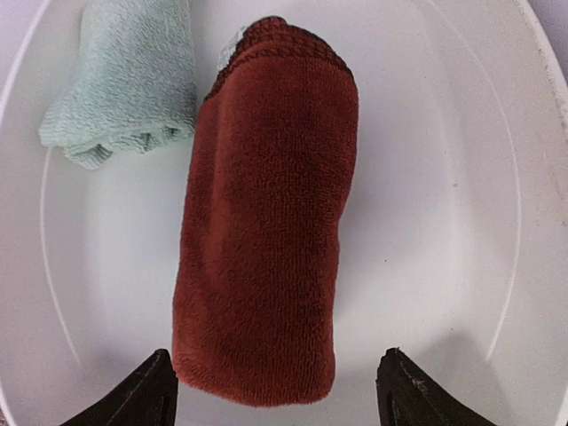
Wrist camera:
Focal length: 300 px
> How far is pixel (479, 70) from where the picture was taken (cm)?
13.3 cm
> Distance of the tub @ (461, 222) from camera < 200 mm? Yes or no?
yes
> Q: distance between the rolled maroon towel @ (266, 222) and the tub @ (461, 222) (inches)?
4.8 in
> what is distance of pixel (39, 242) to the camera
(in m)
0.138 m
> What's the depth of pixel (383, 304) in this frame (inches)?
6.1 in
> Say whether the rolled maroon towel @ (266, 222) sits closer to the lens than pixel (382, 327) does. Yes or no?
yes
